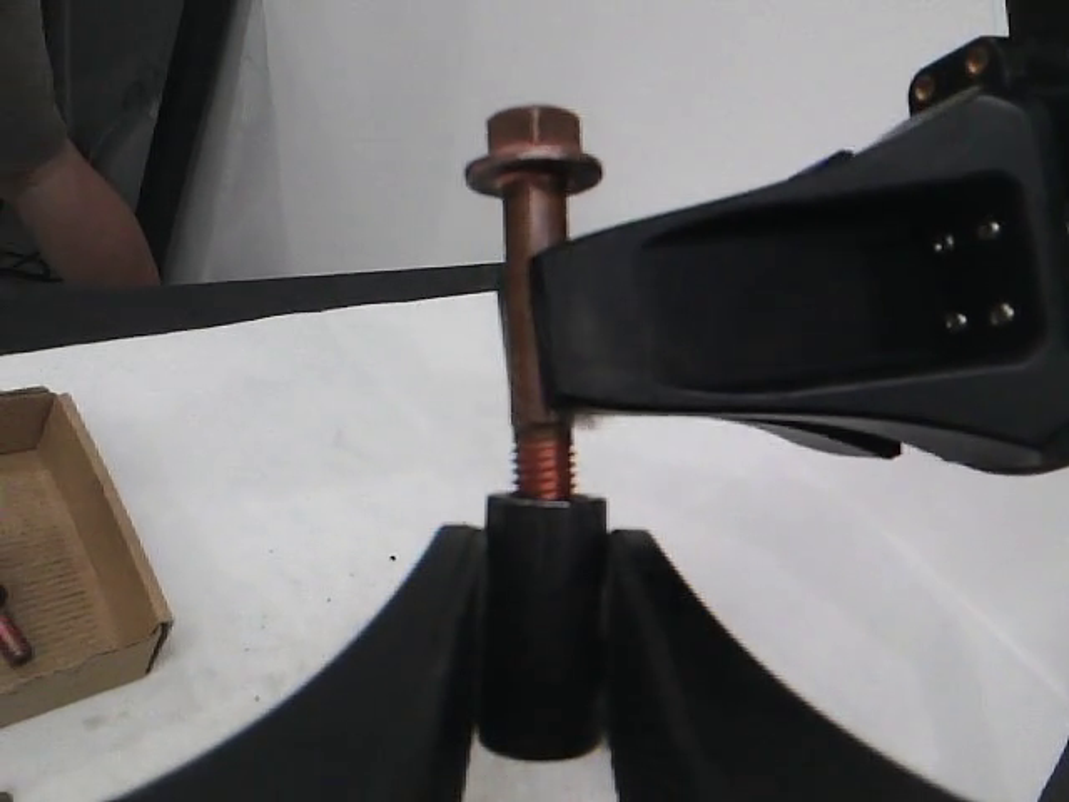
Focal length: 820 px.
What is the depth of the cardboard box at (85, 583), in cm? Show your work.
Actual span: about 13.1 cm
Edges: (85, 428), (85, 697)
Apparent span = 697 - 428 = 269 px
Distance from the camera = focal length * actual span / apparent span = 820 * 13.1 / 269 = 39.9 cm
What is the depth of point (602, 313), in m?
0.11
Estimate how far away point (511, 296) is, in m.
0.12
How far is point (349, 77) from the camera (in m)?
1.19
